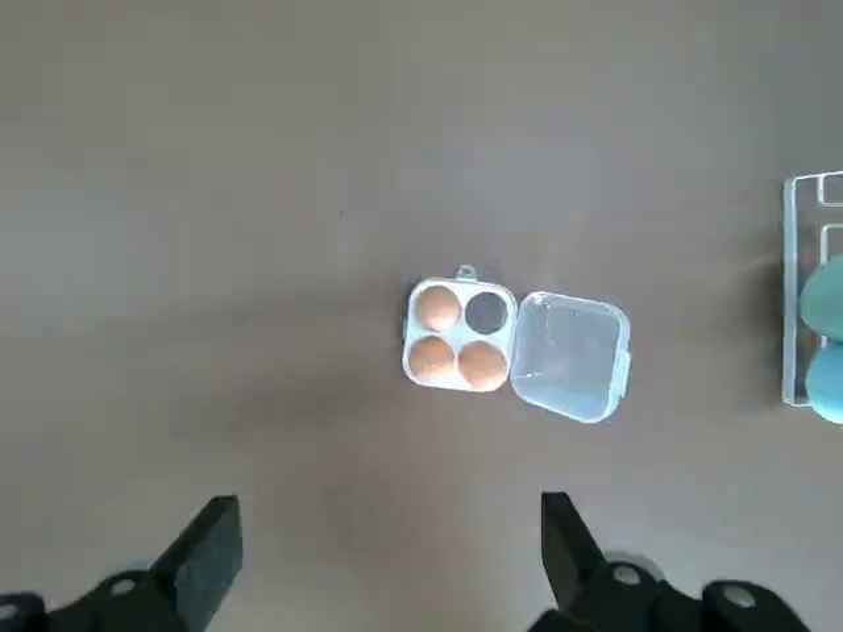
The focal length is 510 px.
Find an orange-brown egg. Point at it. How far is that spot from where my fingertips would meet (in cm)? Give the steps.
Where the fingertips would meet: pixel (395, 496), depth ≈ 15.6 cm
Orange-brown egg: pixel (431, 354), depth ≈ 46.7 cm
Forward = object depth - fingertip depth = 46.7 - 15.6 = 31.1 cm
Right of the fingertips ≈ 1.6 cm
Down from the fingertips ≈ -2.1 cm
Total distance = √(forward² + right² + down²) = √(31.1² + 1.6² + (-2.1)²) = 31.2 cm
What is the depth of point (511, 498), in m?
0.525
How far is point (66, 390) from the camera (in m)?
0.511
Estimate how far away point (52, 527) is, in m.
0.534
